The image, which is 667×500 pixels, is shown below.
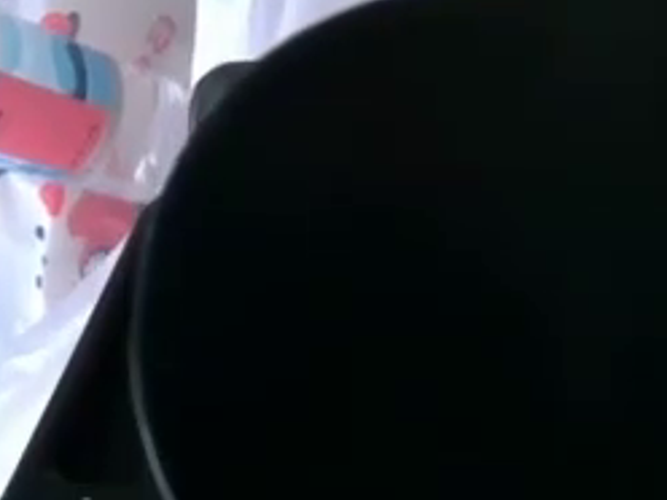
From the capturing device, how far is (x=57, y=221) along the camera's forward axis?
405 mm

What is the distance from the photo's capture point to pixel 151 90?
365 millimetres

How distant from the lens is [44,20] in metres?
0.397

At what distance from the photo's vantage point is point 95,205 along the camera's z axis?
395mm

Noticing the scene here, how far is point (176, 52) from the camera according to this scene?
15.16 inches

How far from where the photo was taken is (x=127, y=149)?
350 millimetres

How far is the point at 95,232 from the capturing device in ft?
1.287

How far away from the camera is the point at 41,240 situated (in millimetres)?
404
